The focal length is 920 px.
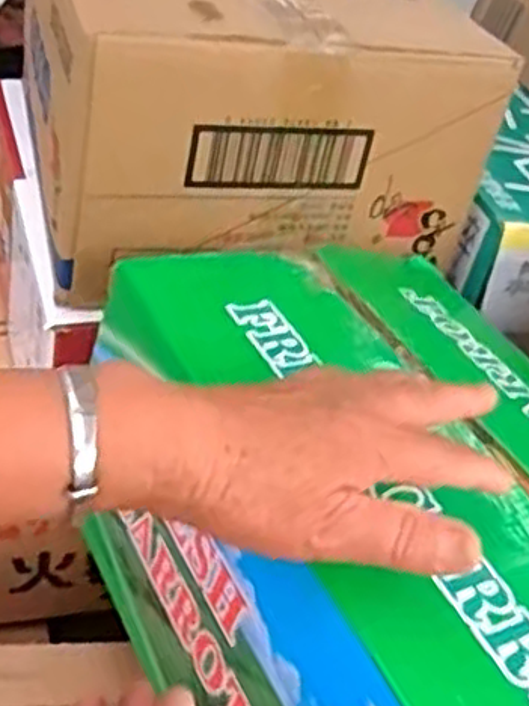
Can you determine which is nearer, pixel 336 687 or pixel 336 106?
pixel 336 687

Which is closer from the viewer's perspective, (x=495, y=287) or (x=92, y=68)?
(x=92, y=68)

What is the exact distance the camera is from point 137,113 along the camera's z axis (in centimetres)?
53.7

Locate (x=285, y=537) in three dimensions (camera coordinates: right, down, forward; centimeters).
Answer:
(0.7, 6.5, 33.1)

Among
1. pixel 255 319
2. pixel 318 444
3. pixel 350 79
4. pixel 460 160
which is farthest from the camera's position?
pixel 460 160

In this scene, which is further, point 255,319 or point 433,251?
point 433,251

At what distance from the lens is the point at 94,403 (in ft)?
1.01

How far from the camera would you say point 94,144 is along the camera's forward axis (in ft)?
1.79

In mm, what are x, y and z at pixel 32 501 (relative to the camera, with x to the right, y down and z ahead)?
(-76, 48, 301)

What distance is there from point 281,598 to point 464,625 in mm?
79

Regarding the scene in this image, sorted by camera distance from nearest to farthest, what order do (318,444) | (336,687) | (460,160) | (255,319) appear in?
(318,444) → (336,687) → (255,319) → (460,160)

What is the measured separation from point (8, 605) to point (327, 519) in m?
0.53

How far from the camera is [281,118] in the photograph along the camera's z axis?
57.4 centimetres

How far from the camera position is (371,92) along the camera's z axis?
0.58 metres

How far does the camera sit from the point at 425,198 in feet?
2.13

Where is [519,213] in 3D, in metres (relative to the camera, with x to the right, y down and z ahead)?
(0.190, -0.105, 0.693)

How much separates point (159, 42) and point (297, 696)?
0.35m

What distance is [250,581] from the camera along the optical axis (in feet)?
1.38

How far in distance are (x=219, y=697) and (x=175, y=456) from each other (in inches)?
7.14

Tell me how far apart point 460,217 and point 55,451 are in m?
0.45

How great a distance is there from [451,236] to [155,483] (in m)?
0.42

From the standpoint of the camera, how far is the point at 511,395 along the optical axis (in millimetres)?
527

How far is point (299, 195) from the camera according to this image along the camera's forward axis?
614mm
